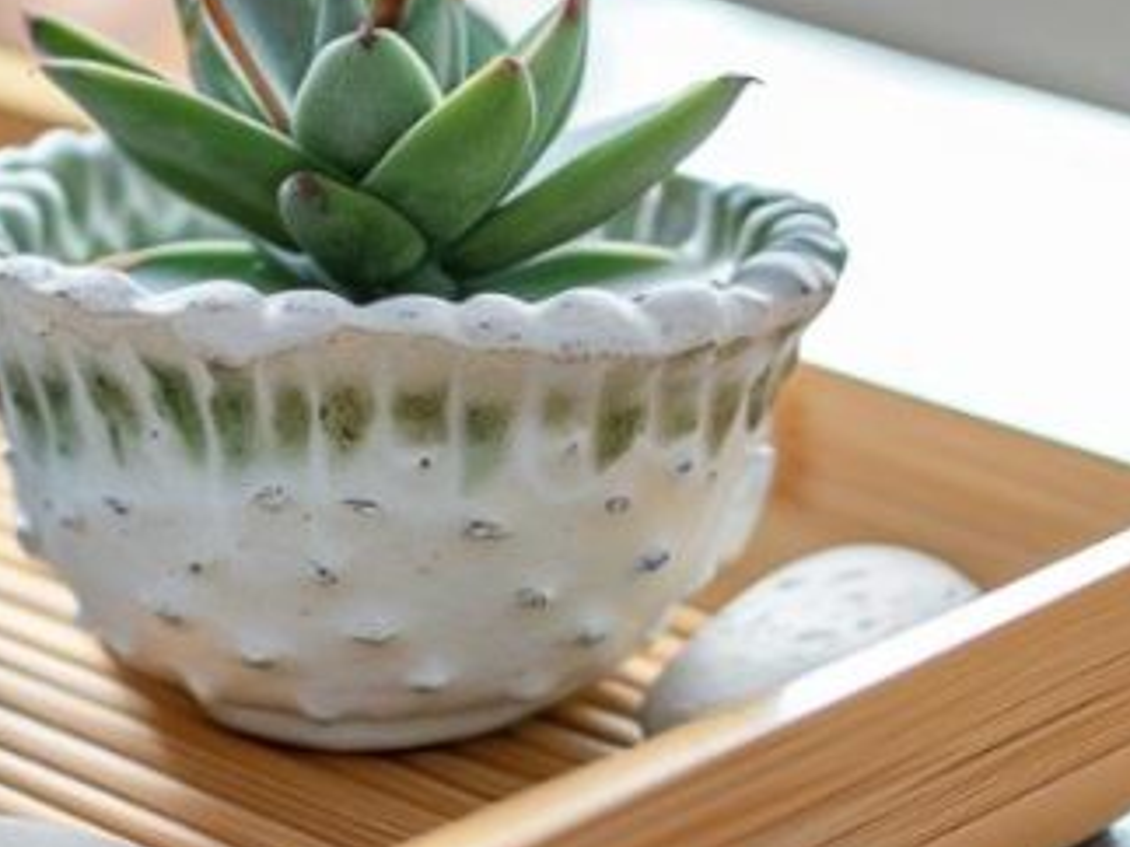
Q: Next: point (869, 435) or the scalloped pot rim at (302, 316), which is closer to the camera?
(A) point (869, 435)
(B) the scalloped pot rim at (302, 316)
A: B
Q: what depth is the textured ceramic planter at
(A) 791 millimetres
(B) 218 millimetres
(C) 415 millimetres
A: A
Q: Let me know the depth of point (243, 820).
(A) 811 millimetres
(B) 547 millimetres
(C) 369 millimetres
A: A
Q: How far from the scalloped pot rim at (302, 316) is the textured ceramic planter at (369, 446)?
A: 20 millimetres
